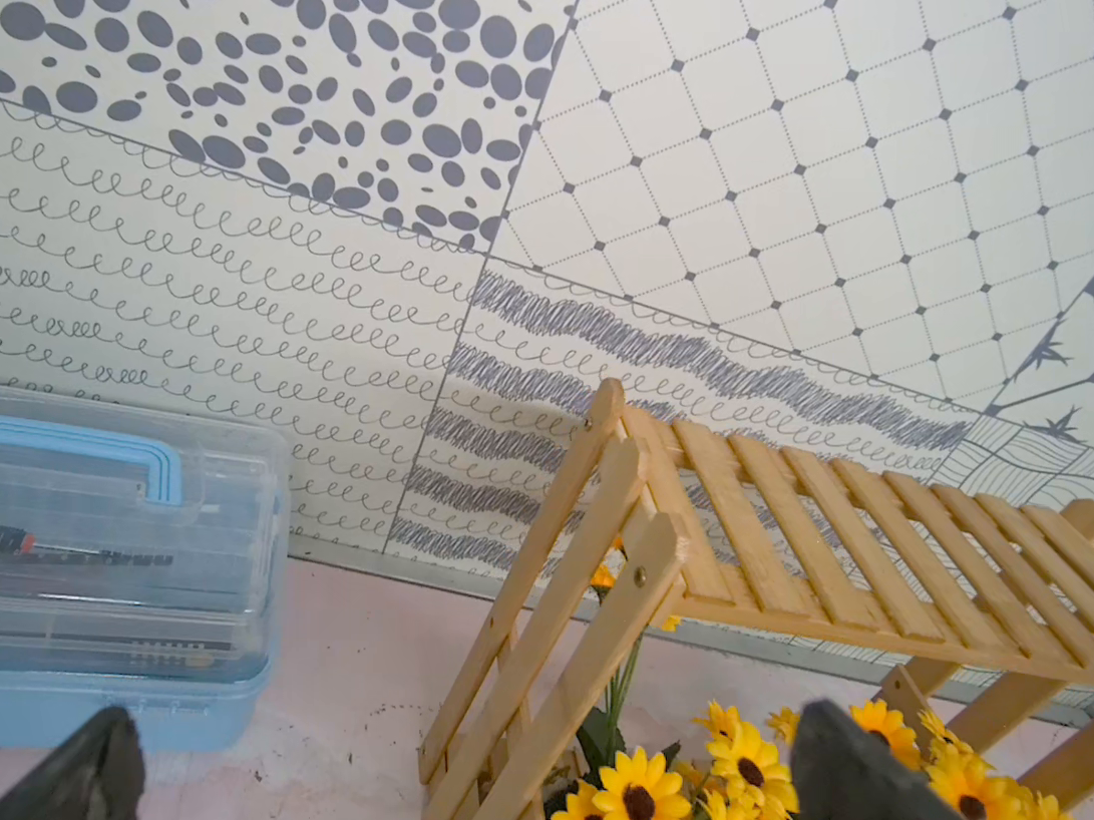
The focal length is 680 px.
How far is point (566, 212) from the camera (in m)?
0.440
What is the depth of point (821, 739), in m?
0.089
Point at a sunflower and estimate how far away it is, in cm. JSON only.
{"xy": [643, 809], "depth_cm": 29.1}
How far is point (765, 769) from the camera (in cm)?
29.6
